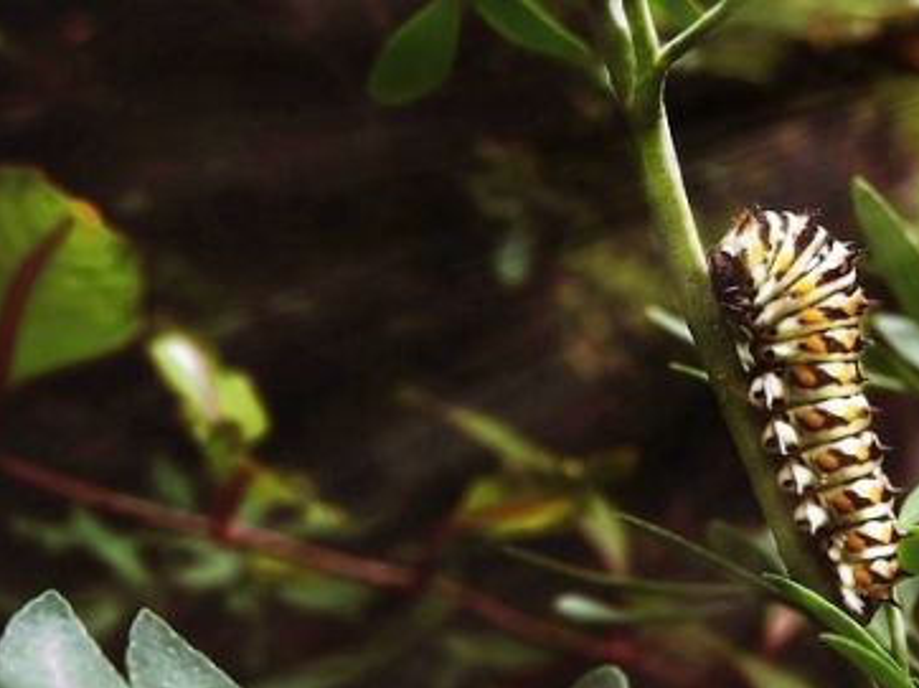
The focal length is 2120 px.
Query: Say the depth of the caterpillar body segment. Roughly is fine. Tell me briefly.
Result: Estimated at 14 cm.
Query: Say the depth of the green leaf at (34, 275). Roughly is fine. Tell me briefly.
Result: Estimated at 20 cm.
Query: Say the depth of pixel (392, 453). Roughly is fine. Tell me briefly.
Result: Estimated at 25 cm.
Query: Say the depth of pixel (196, 8). Roughly is fine. Tell me briefly.
Result: Estimated at 25 cm.
Query: Say the depth of pixel (44, 625). Roughly is fine. Tell me briefly.
Result: Estimated at 12 cm.
